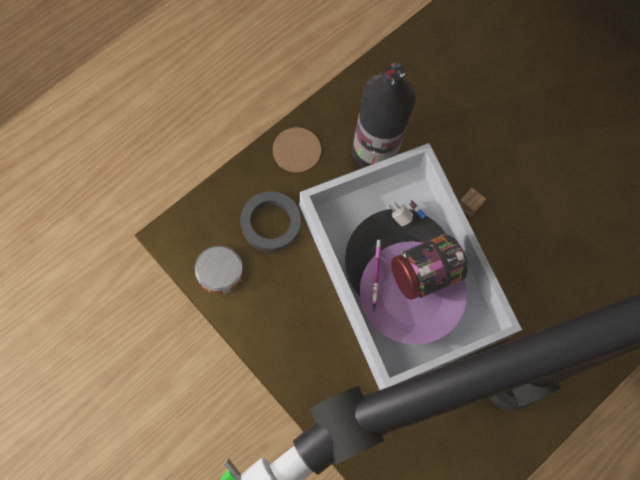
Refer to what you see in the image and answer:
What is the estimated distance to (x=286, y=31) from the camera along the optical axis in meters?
2.30

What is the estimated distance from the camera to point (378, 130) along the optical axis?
4.314ft

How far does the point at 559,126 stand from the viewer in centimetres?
153.5

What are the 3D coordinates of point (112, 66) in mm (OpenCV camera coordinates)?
(-606, -506, 2241)

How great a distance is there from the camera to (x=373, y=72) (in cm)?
155.5

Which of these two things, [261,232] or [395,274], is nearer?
[395,274]

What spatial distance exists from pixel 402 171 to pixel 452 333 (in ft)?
1.06

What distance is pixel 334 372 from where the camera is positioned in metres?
1.38

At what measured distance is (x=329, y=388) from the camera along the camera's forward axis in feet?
4.48

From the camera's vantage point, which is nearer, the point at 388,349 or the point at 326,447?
the point at 326,447

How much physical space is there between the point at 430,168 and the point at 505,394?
0.43 meters

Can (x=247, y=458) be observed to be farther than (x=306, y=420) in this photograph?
Yes

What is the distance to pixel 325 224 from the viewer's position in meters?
1.45

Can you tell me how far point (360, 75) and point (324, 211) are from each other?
0.30 metres

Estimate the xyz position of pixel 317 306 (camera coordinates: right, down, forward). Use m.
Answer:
(-0.005, 0.122, 1.409)

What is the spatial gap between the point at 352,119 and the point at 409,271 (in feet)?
1.24

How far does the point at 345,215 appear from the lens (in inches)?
57.48

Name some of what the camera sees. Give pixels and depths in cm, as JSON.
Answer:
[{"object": "pen", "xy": [376, 274], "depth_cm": 138.5}, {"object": "jar", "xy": [429, 267], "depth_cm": 130.2}]
